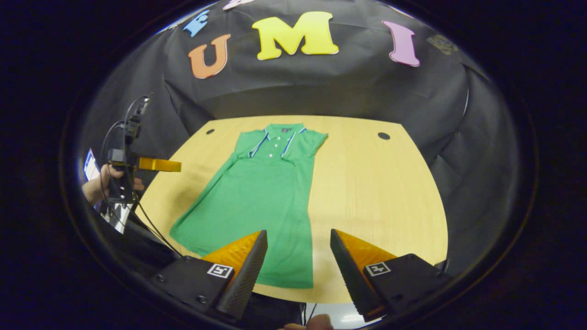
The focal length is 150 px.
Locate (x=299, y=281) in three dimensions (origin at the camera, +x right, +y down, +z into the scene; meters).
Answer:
(0.009, 0.242, 0.204)

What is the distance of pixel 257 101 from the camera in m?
0.648

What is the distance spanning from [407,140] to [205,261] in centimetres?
69.7

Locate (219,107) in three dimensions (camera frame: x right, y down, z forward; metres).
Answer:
(-0.430, -0.402, 0.708)

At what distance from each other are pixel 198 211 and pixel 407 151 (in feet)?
2.349

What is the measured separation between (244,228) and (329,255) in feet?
0.628

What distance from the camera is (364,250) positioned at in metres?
0.091

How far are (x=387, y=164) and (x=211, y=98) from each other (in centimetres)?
91.3

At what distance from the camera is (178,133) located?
649 millimetres

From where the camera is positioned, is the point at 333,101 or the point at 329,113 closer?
the point at 333,101

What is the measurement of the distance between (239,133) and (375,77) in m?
0.661

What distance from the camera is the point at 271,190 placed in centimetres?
36.9

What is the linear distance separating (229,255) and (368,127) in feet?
2.174

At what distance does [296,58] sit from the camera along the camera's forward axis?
44.7 cm

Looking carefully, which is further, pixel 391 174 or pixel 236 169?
pixel 236 169

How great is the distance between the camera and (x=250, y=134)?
59.8cm

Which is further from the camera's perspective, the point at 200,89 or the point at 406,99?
the point at 200,89

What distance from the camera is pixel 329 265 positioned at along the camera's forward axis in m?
0.224

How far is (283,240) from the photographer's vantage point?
0.894ft

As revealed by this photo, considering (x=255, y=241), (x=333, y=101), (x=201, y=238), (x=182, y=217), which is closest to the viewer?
(x=255, y=241)

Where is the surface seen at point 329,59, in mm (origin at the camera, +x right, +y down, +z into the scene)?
(141, -496, 421)

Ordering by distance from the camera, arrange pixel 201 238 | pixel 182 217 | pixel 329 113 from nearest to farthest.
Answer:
pixel 201 238 → pixel 182 217 → pixel 329 113

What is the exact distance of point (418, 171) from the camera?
1.156 ft
